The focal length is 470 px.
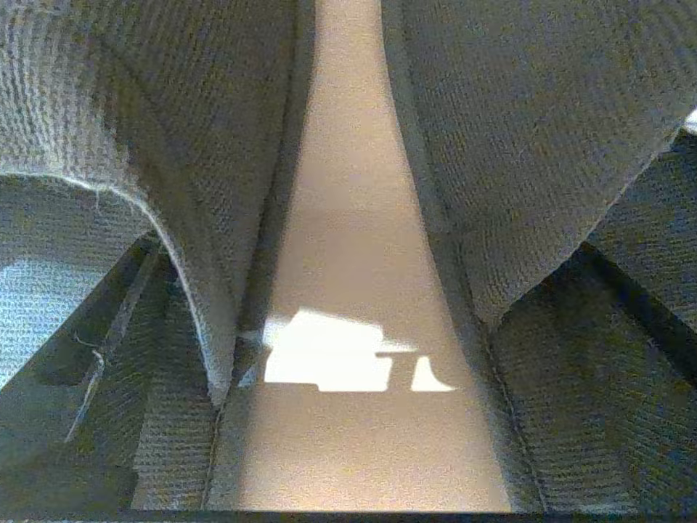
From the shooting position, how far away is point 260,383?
12.0 cm

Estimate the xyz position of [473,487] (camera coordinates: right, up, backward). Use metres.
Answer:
(0.032, -0.058, -0.120)

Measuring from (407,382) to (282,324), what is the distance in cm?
3.6

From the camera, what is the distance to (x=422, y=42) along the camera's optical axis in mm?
130

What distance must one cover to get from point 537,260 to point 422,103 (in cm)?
5.6

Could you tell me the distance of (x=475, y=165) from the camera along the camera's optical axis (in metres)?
0.120

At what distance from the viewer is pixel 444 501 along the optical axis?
0.118 metres

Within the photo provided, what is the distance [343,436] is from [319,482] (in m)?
0.013

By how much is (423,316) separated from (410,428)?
2.9cm

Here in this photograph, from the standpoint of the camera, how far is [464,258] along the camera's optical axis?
4.82 inches

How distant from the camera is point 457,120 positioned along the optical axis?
124 mm

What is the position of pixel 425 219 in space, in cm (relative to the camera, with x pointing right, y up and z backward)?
(2.1, 1.1, -12.8)

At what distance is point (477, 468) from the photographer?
0.120m

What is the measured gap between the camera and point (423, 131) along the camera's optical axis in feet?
0.428
